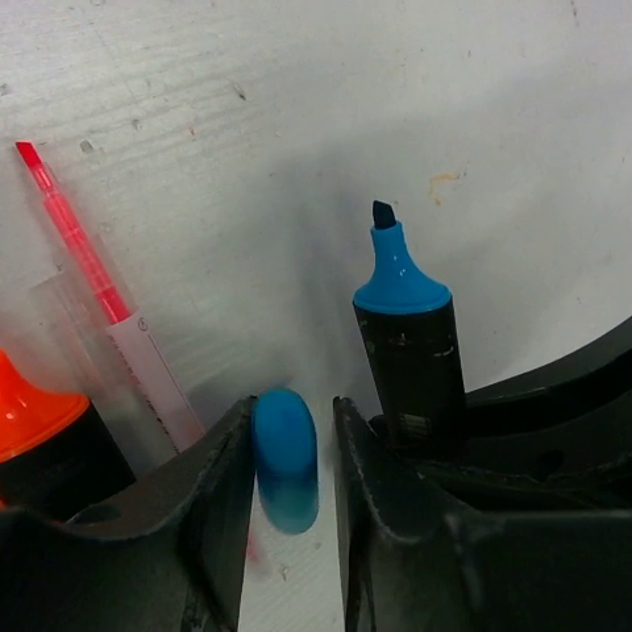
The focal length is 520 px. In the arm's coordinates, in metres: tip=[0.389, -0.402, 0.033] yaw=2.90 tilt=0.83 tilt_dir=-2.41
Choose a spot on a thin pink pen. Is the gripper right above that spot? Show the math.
Thin pink pen: pixel (100, 291)
Where the gripper would land: (273, 387)
Offset right in the image ≈ -0.050 m
Offset up in the image ≈ 0.034 m
Image right, in the arm's axes = (cos(yaw), sin(yaw)) = (cos(2.90), sin(2.90)) = (-0.971, 0.239)
Image up, in the arm's axes = (-sin(yaw), cos(yaw)) = (-0.239, -0.971)
Move = offset right × image right + offset up × image up = -0.050 × (-0.971, 0.239) + 0.034 × (-0.239, -0.971) = (0.040, -0.045) m
Goal = tip + move = (0.389, -0.402) + (0.040, -0.045) = (0.429, -0.447) m
Length of the move = √(0.040² + (-0.045)²) = 0.060 m
Lined up (within 0.02 m)? 0.060 ≥ 0.02, so no
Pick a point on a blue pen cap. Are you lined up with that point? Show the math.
Blue pen cap: pixel (285, 458)
Where the gripper would land: (273, 387)
Offset right in the image ≈ -0.017 m (measured in the arm's xy plane; from this camera angle, the point appears right of the landing spot)
Offset up in the image ≈ -0.004 m
Image right, in the arm's axes = (cos(yaw), sin(yaw)) = (cos(2.90), sin(2.90)) = (-0.971, 0.239)
Image up, in the arm's axes = (-sin(yaw), cos(yaw)) = (-0.239, -0.971)
Move = offset right × image right + offset up × image up = -0.017 × (-0.971, 0.239) + (-0.004) × (-0.239, -0.971) = (0.017, 0.000) m
Goal = tip + move = (0.389, -0.402) + (0.017, 0.000) = (0.406, -0.402) m
Length of the move = √(0.017² + 0.000²) = 0.017 m
Lined up (within 0.02 m)? 0.017 < 0.02, so yes
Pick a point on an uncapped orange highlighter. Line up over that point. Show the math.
Uncapped orange highlighter: pixel (26, 427)
Where the gripper would land: (273, 387)
Offset right in the image ≈ -0.068 m
Offset up in the image ≈ 0.006 m (measured in the arm's xy plane; from this camera angle, the point appears below the landing spot)
Image right, in the arm's axes = (cos(yaw), sin(yaw)) = (cos(2.90), sin(2.90)) = (-0.971, 0.239)
Image up, in the arm's axes = (-sin(yaw), cos(yaw)) = (-0.239, -0.971)
Move = offset right × image right + offset up × image up = -0.068 × (-0.971, 0.239) + 0.006 × (-0.239, -0.971) = (0.065, -0.022) m
Goal = tip + move = (0.389, -0.402) + (0.065, -0.022) = (0.454, -0.424) m
Length of the move = √(0.065² + (-0.022)²) = 0.069 m
Lined up before moving (within 0.02 m)? 0.069 ≥ 0.02, so no
